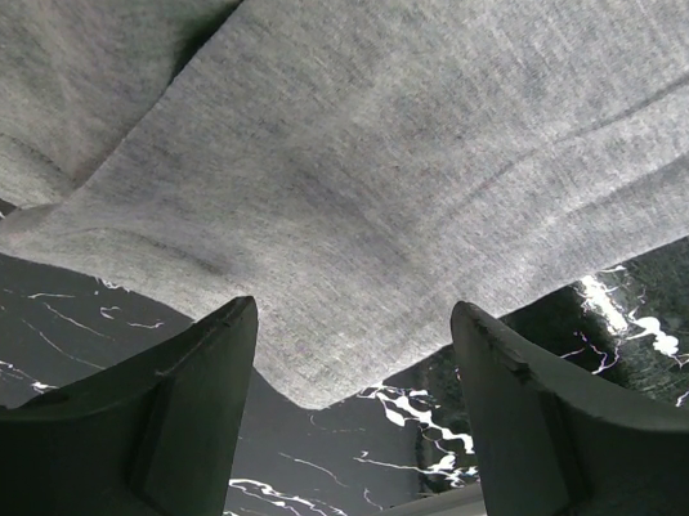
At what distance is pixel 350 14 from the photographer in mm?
98

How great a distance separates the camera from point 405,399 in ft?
0.726

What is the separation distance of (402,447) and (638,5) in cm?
21.3

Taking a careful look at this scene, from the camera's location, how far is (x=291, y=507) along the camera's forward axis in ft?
1.027

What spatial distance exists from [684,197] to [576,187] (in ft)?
0.101

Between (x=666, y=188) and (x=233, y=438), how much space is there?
5.26 inches

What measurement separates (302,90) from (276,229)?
0.158ft

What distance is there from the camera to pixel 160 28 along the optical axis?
93 mm

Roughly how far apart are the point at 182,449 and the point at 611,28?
0.402ft

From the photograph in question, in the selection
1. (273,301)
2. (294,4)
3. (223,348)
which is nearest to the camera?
(294,4)

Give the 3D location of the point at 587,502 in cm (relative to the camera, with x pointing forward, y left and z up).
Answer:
(6.4, -3.2, -3.2)

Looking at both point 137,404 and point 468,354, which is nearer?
point 137,404

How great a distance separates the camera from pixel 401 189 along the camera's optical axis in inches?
5.40

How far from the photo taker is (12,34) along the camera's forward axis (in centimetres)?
10.8

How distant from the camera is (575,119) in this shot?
0.397 feet

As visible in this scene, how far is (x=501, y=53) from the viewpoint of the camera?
10.9cm

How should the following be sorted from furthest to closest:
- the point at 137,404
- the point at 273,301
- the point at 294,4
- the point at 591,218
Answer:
1. the point at 273,301
2. the point at 591,218
3. the point at 294,4
4. the point at 137,404

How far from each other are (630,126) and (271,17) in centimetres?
9.1

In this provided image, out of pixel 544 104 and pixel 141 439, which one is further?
pixel 544 104

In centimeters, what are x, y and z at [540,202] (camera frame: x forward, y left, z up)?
(13.9, -5.5, 1.6)

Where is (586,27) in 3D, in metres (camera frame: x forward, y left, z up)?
(0.106, -0.053, 0.050)

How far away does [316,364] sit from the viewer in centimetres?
18.2

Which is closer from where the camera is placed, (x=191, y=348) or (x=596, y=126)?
(x=191, y=348)
